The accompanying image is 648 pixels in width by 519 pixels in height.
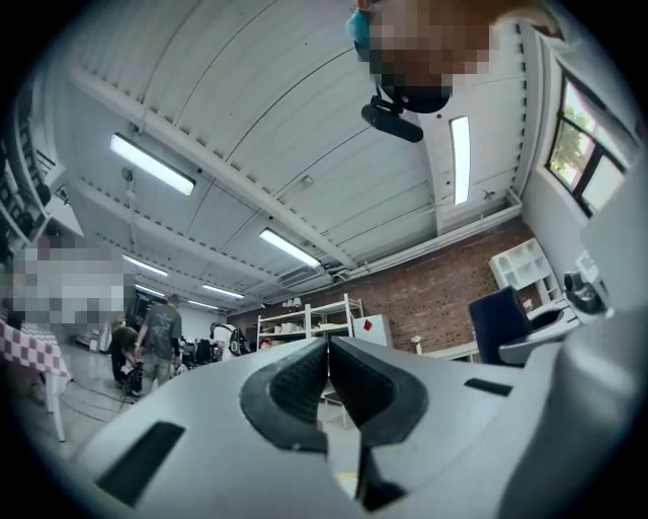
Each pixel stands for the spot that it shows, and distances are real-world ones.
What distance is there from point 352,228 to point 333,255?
0.657 meters

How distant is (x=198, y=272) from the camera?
3421 mm

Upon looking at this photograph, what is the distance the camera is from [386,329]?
234.6cm

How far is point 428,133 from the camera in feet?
3.484

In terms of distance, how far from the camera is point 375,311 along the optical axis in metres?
2.956

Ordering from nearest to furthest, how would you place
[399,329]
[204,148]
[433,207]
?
1. [204,148]
2. [433,207]
3. [399,329]

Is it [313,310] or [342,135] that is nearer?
[342,135]

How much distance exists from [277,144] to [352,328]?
2.884 meters

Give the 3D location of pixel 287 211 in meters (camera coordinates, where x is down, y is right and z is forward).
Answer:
(-0.689, -0.546, 2.036)

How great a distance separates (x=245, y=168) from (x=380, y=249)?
280.1 cm

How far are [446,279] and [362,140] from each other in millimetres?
2628

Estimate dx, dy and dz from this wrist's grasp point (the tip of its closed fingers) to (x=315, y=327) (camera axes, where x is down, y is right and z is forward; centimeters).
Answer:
(138.2, -23.8, 297.9)

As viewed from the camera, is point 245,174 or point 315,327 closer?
point 245,174

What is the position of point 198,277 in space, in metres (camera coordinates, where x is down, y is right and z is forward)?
(0.482, -3.693, 3.666)

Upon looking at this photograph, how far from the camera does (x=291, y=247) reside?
87.51 inches

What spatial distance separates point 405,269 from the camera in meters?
2.866

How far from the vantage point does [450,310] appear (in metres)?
2.171

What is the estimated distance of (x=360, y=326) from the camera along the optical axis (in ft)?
8.076

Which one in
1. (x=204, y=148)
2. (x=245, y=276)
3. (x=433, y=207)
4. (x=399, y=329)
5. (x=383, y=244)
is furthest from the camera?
(x=245, y=276)

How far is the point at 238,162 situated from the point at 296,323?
3584 millimetres

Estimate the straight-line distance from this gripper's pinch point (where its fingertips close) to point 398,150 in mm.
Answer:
2002

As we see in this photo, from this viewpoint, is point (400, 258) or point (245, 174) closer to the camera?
point (245, 174)

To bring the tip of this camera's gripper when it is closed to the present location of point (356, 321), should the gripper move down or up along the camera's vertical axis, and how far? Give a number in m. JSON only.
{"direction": "down", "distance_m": 1.017}

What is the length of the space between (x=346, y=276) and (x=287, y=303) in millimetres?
1650

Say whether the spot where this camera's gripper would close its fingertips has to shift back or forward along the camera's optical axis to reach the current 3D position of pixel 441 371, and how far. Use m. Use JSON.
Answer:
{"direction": "back", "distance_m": 0.048}

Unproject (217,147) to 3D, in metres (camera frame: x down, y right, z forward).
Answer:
(-1.213, -1.166, 1.199)

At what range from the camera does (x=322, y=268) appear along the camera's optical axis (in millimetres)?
3468
